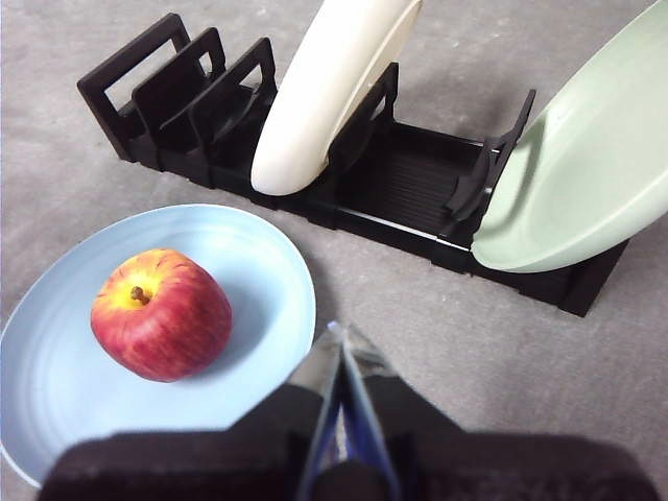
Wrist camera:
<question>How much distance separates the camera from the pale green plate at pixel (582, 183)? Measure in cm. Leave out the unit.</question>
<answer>27.5</answer>
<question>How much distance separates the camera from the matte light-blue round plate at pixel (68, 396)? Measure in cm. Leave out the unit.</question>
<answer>28.8</answer>
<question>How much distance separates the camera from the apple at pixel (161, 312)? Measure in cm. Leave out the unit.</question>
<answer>24.2</answer>
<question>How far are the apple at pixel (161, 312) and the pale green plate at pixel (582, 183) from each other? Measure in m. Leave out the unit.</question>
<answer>0.246</answer>
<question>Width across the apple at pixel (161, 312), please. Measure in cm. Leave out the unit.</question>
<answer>7.4</answer>
